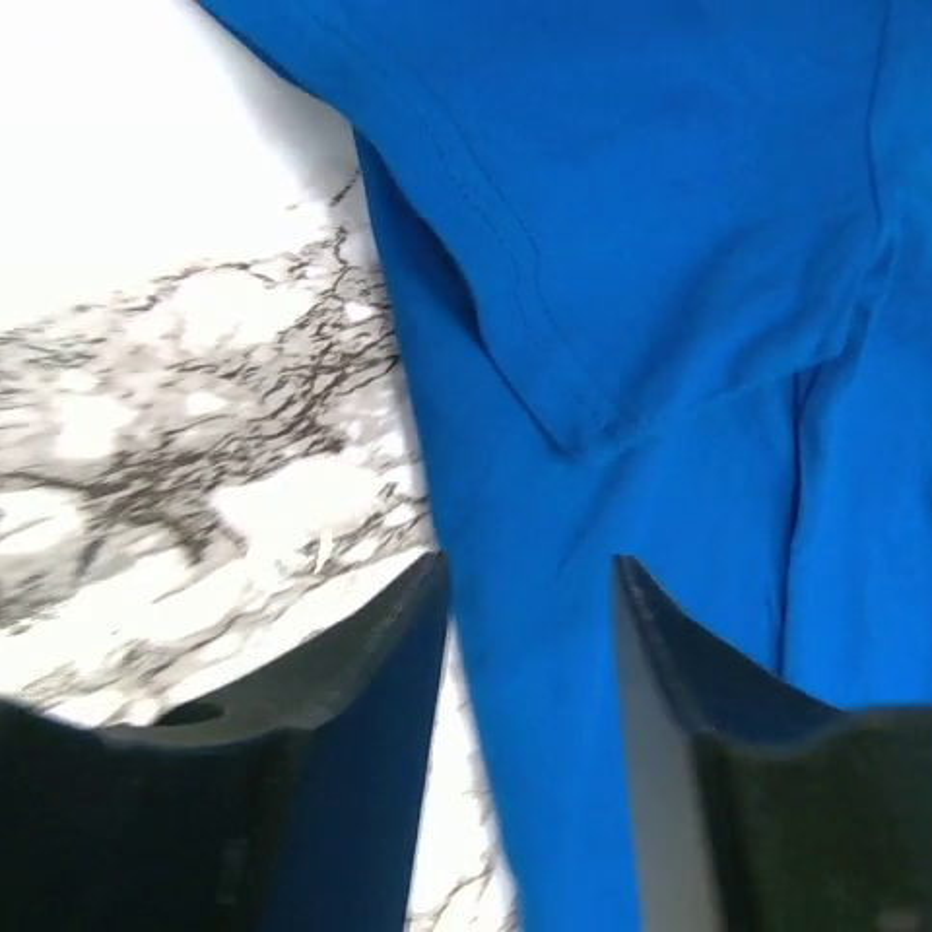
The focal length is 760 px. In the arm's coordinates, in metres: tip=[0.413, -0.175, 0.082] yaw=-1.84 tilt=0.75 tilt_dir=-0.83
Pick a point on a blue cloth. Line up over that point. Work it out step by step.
Blue cloth: at (705, 243)
Where the gripper would land: (435, 491)
Error right in the image ~ 0.079 m
Error up in the image ~ 0.064 m
Image right, in the arm's axes = (cos(yaw), sin(yaw)) = (cos(-1.84), sin(-1.84)) = (-0.266, -0.964)
Image up, in the arm's axes = (-sin(yaw), cos(yaw)) = (0.964, -0.266)
Move = error right * image right + error up * image up = 0.079 * (-0.266, -0.964) + 0.064 * (0.964, -0.266) = (0.041, -0.093) m
New position = tip + move = (0.413, -0.175) + (0.041, -0.093) = (0.454, -0.268) m
Distance to move = sqrt(0.041**2 + (-0.093)**2) = 0.102 m
Lined up already (within 0.02 m)? 0.102 >= 0.02, so no
